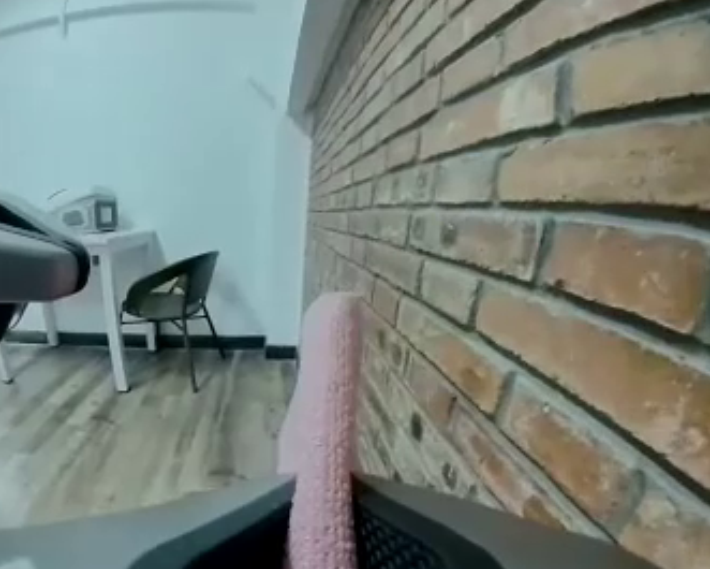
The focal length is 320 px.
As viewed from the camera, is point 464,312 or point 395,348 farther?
point 395,348

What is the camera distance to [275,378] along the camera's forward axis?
5.526ft

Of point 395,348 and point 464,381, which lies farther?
point 395,348

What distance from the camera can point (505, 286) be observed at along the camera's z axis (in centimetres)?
25.9

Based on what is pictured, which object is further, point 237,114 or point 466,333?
point 237,114

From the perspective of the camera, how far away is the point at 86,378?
53.94 inches

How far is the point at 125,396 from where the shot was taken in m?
1.299

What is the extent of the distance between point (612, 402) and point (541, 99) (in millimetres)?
216

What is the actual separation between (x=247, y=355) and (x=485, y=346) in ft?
6.139

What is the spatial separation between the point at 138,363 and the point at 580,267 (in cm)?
207.9

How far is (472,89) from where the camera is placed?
305 mm

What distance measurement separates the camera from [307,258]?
1.628 meters

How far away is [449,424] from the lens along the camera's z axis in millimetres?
316

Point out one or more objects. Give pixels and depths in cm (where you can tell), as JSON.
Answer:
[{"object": "white desk", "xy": [106, 241], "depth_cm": 117.0}, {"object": "dark chair", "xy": [172, 288]}]

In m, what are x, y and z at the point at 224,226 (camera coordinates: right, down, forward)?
(-0.759, -0.350, 1.801)

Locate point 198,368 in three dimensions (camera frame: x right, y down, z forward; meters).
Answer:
(-0.900, 0.473, 1.690)

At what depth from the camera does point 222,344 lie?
193.9 centimetres

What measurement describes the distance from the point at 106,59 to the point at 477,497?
2514 mm
